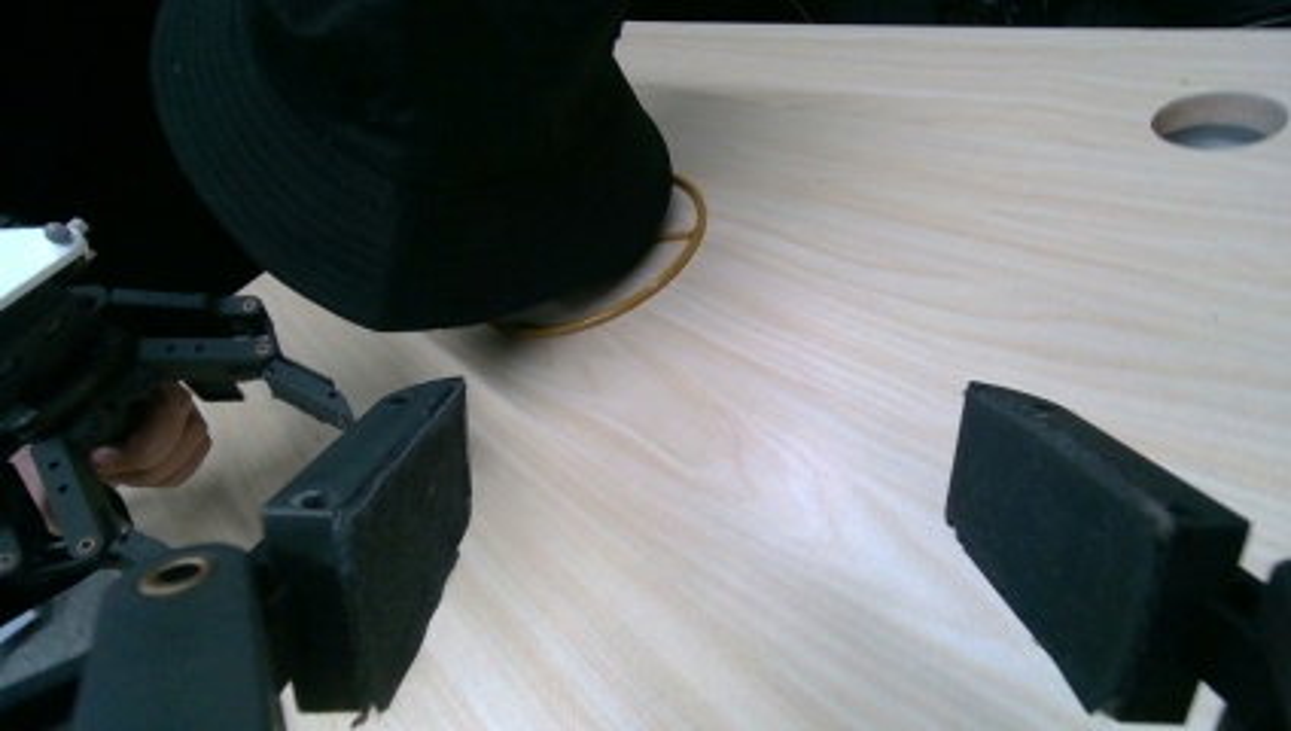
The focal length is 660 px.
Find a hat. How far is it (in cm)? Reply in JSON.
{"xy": [418, 144], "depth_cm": 26.8}
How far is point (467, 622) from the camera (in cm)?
27.1
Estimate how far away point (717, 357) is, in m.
0.320
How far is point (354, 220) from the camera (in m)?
0.290
